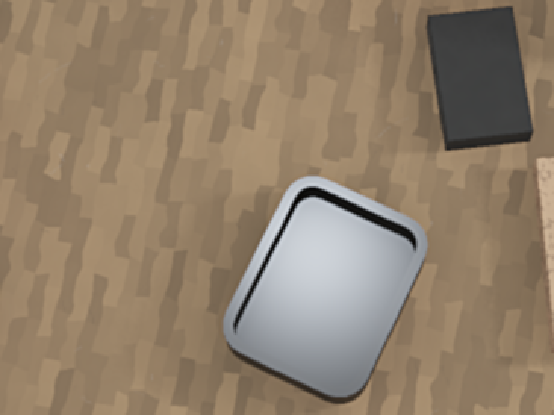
[INFO] sensor-to-pixel [191, 403] distance (millimeters): 1081
[INFO] pixel [345, 276] / pixel [329, 396] distance (millimeters): 87
[INFO] pixel [329, 396] z-depth (millimeters): 1052
[INFO] camera-to-pixel [305, 344] distance (millimeters): 1086
[INFO] pixel [292, 249] z-depth (millimeters): 1103
[INFO] depth at pixel [345, 276] (millimeters): 1097
[INFO] measured distance pixel [191, 403] to pixel [498, 32] (millimeters): 321
[INFO] direct distance pixel [265, 399]–pixel [305, 344] (millimeters): 43
